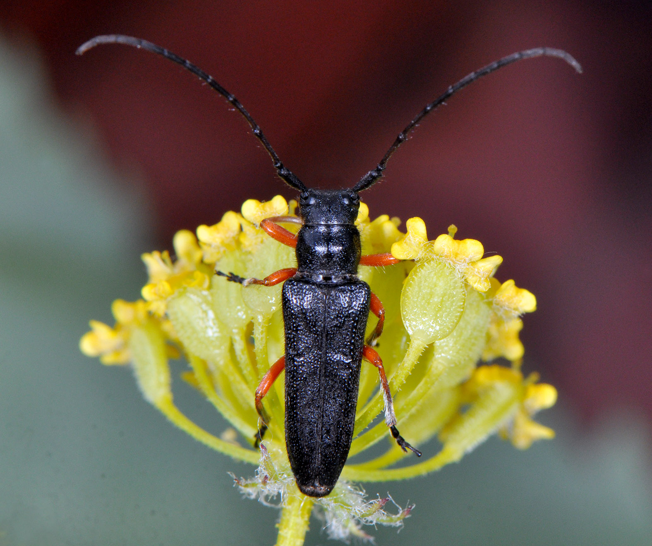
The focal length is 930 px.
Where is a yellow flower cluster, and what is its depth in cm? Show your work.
Pixel: (409, 349)
Edge pixels: (93, 323), (553, 388)
Size in pixels = √((553 - 93)² + (388 - 323)²) = 465 px
Physical size ≈ 1.4 cm
Distance from the camera = focal length · physical size / size in pixels = 930 · 1.4 / 465 = 2.8 cm
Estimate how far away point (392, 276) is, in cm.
2.8
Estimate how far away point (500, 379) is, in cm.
2.9
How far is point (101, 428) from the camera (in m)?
0.03
